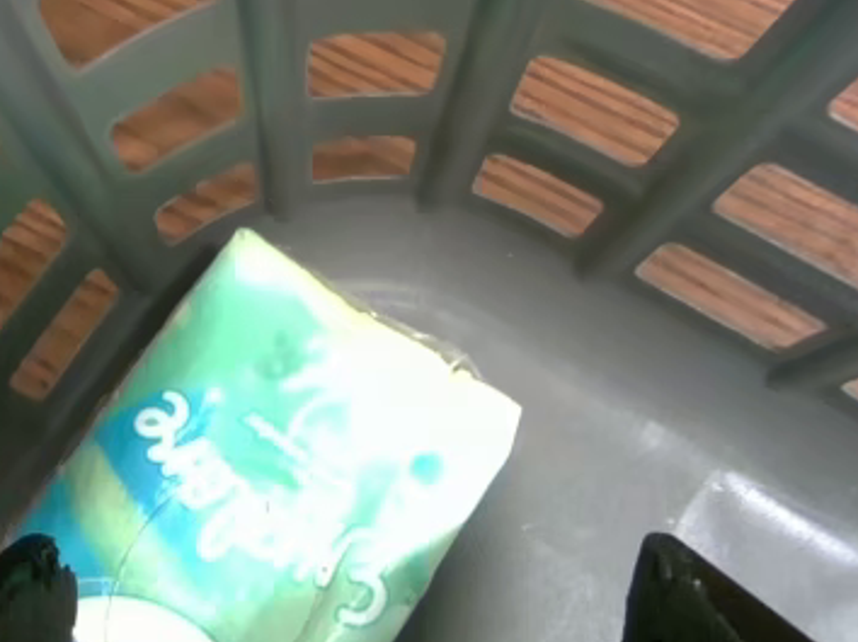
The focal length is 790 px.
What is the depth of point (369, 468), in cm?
11.1
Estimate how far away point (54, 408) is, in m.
0.129
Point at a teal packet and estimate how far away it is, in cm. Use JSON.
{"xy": [260, 497], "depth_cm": 10.9}
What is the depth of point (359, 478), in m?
0.111
